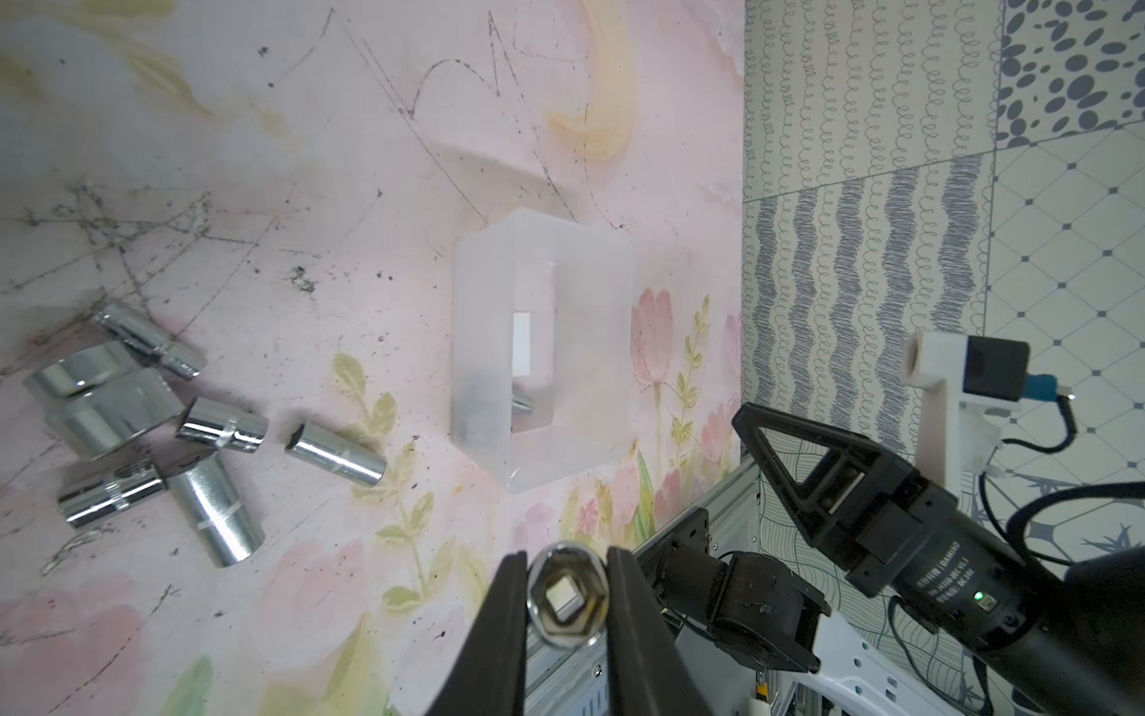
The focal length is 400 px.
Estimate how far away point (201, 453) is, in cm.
17.7
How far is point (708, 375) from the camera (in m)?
0.539
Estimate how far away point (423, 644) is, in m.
0.262
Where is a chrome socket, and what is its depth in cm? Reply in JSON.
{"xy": [316, 446], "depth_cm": 20.0}
